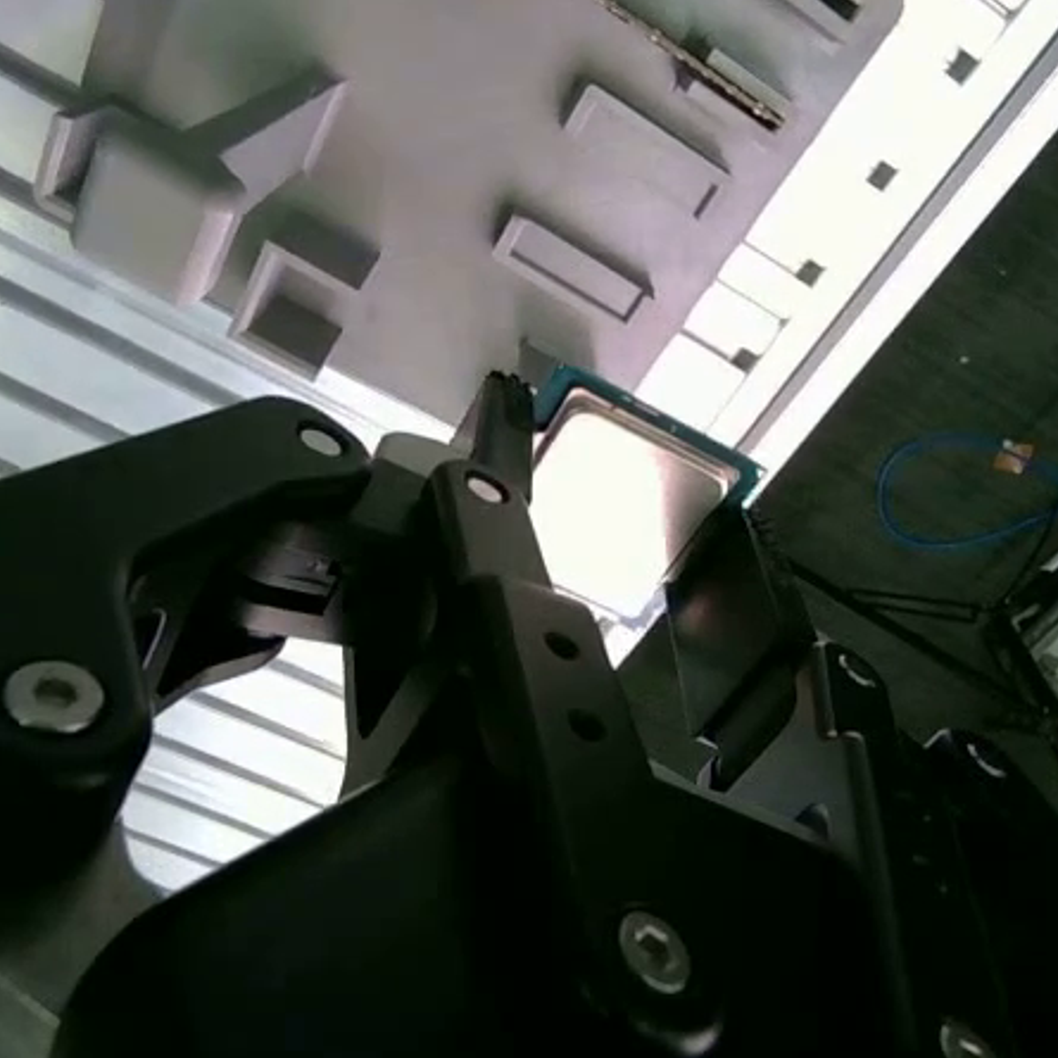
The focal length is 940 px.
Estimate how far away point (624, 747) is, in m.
0.080
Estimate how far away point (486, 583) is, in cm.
9.2
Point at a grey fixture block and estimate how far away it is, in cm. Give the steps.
Position in the image: (633, 146)
Endpoints: (572, 107), (711, 198)
Apparent span = √((711 − 572)² + (198 − 107)²) = 166 px
True span ≈ 5.5 cm
Distance from the camera = focal length × true span / apparent span = 940 × 5.5 / 166 = 31.1 cm
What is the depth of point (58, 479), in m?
0.083
